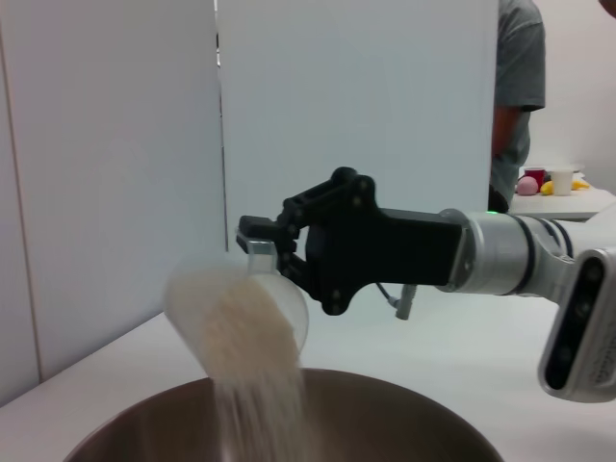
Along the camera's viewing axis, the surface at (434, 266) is 39.6 centimeters out.
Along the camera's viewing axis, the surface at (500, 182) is 161.7 centimeters out.
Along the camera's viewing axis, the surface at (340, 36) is 81.8 centimeters out.
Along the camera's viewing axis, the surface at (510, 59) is 141.2 centimeters out.
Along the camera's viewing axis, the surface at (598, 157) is 214.4 centimeters out.
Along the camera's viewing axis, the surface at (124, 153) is 68.0 centimeters out.
